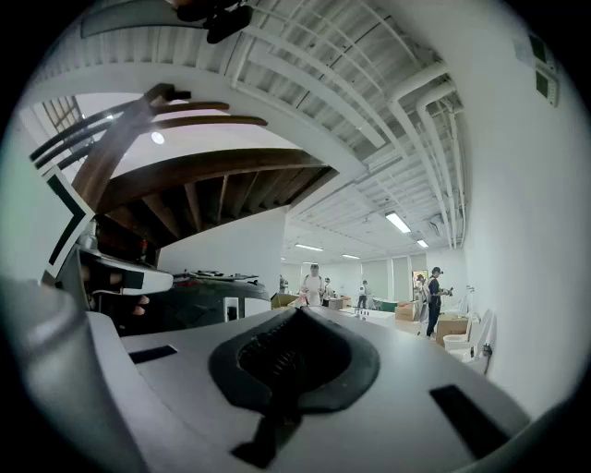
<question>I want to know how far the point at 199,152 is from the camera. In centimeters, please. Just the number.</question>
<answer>77.6</answer>
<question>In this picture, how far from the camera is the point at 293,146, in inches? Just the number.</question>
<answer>51.2</answer>
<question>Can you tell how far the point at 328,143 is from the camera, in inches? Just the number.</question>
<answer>49.8</answer>
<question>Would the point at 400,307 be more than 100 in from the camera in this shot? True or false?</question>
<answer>true</answer>
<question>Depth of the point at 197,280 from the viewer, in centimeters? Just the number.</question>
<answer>69.4</answer>
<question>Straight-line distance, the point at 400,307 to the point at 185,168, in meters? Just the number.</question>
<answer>6.803</answer>
